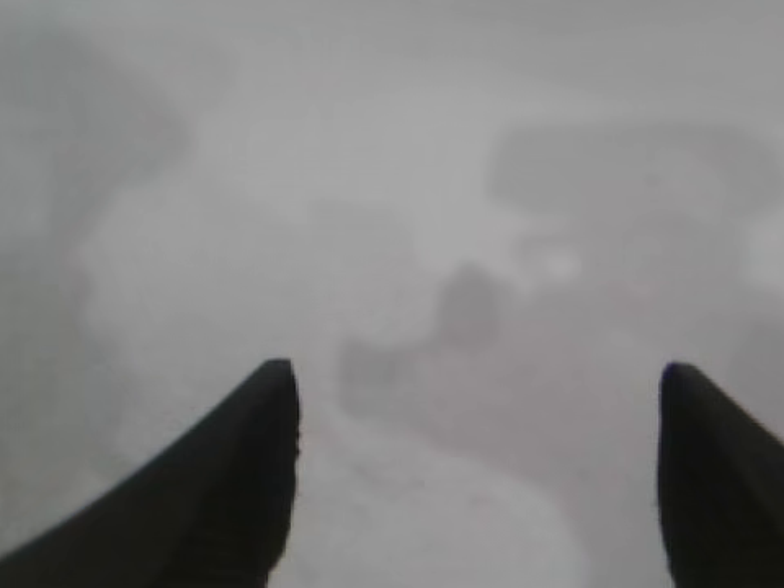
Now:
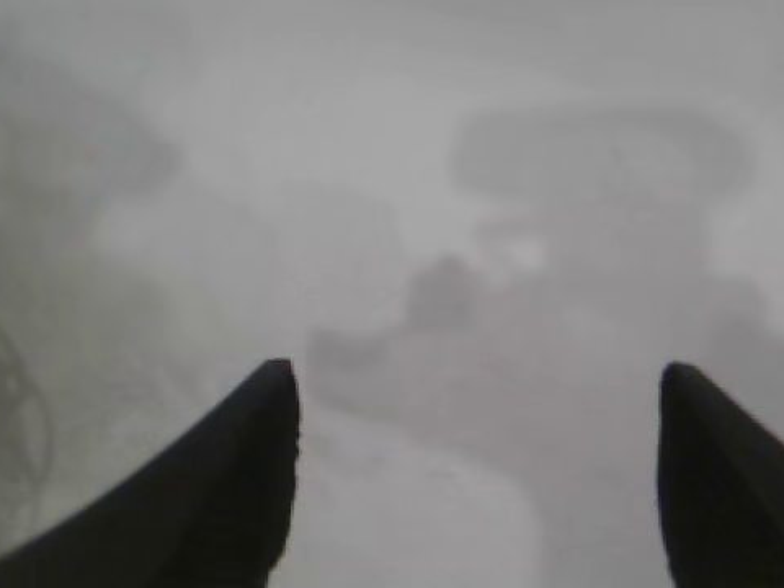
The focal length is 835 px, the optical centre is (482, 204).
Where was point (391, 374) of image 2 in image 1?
[416, 387]
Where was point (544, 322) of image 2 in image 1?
[570, 335]
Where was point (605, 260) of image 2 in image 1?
[630, 273]
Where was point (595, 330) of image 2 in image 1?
[621, 344]
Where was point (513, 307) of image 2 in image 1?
[538, 320]
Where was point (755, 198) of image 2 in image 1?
[782, 211]
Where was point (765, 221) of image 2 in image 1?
out of view
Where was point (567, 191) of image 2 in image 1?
[592, 204]
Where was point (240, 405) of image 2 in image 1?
on the gripper
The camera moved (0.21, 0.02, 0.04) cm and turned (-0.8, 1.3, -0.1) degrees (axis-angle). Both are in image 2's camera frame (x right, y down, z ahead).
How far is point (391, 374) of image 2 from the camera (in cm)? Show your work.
Match in image 1: (416, 387)
Lens distortion: small
With the camera's turn undone = (416, 387) rotated by (0.8, -1.3, 0.1) degrees = (397, 375)
Parallax in x = 397 - 391 = 6 px, too small to triangulate
Depth ~ 27.9 cm
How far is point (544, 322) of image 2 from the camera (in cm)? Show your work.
Match in image 1: (570, 335)
Lens distortion: small
With the camera's turn undone = (570, 335) rotated by (0.8, -1.3, 0.1) degrees = (551, 323)
Parallax in x = 551 - 544 = 7 px, too small to triangulate
Depth ~ 27.3 cm
